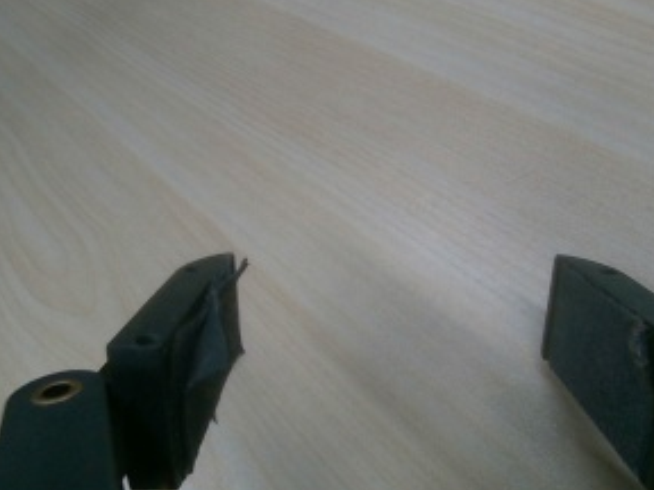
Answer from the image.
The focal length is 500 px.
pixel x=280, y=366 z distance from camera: 5.3 inches
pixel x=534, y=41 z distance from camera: 5.9 inches
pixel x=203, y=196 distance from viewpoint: 6.7 inches
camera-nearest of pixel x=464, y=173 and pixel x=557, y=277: pixel x=557, y=277
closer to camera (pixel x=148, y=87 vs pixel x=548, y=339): pixel x=548, y=339
